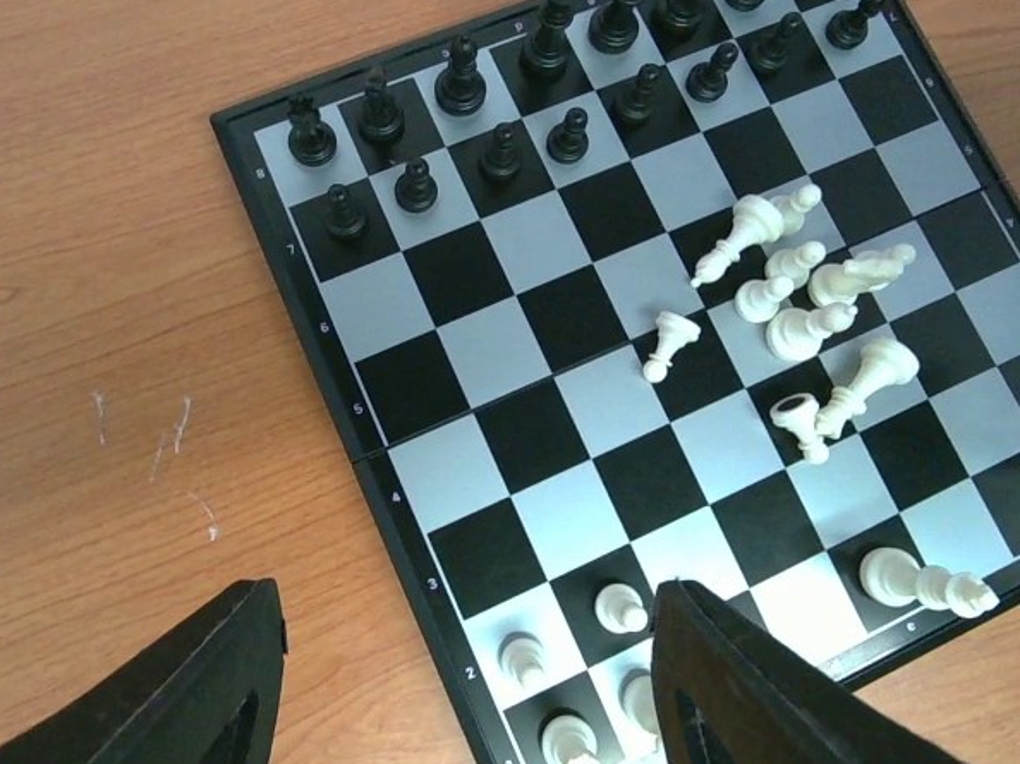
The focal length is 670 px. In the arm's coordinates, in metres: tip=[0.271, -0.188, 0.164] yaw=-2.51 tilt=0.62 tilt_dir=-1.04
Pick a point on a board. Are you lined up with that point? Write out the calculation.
Board: pixel (479, 337)
Going straight down, the gripper lands at: (441, 554)
Offset right in the picture ≈ 0.013 m
Offset up in the picture ≈ 0.076 m
Picture right, in the arm's axes = (cos(yaw), sin(yaw)) = (cos(-2.51), sin(-2.51)) = (-0.807, -0.590)
Picture up, in the arm's axes = (-sin(yaw), cos(yaw)) = (0.590, -0.807)
Move = offset right × picture right + offset up × picture up = 0.013 × (-0.807, -0.590) + 0.076 × (0.590, -0.807) = (0.034, -0.069) m
Goal = tip + move = (0.271, -0.188) + (0.034, -0.069) = (0.305, -0.257) m
Length of the move = √(0.034² + (-0.069)²) = 0.077 m
Lined up (within 0.02 m)? 0.077 ≥ 0.02, so no
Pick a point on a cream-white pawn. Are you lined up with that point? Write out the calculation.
Cream-white pawn: pixel (679, 332)
Going straight down, the gripper lands at: (441, 554)
Offset right in the picture ≈ 0.081 m
Offset up in the picture ≈ 0.076 m
Picture right, in the arm's axes = (cos(yaw), sin(yaw)) = (cos(-2.51), sin(-2.51)) = (-0.807, -0.590)
Picture up, in the arm's axes = (-sin(yaw), cos(yaw)) = (0.590, -0.807)
Move = offset right × picture right + offset up × picture up = 0.081 × (-0.807, -0.590) + 0.076 × (0.590, -0.807) = (-0.021, -0.109) m
Goal = tip + move = (0.271, -0.188) + (-0.021, -0.109) = (0.250, -0.297) m
Length of the move = √((-0.021)² + (-0.109)²) = 0.111 m
Lined up (within 0.02 m)? 0.111 ≥ 0.02, so no
